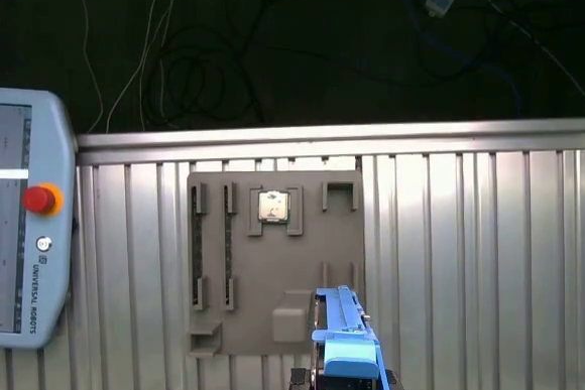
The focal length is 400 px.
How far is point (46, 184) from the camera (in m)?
0.447
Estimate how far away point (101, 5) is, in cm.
131.0
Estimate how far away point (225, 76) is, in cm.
131.0
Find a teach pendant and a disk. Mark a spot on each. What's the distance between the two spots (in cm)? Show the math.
Teach pendant: at (31, 238), depth ~ 44.8 cm
Disk: at (342, 319), depth ~ 17.0 cm
Difference in the image plane ~ 34.0 cm
Depth difference = 44.8 - 17.0 = 27.8 cm
Total distance = sqrt(difference in the image plane**2 + depth difference**2) = sqrt(34.0**2 + 27.8**2) = 43.9 cm
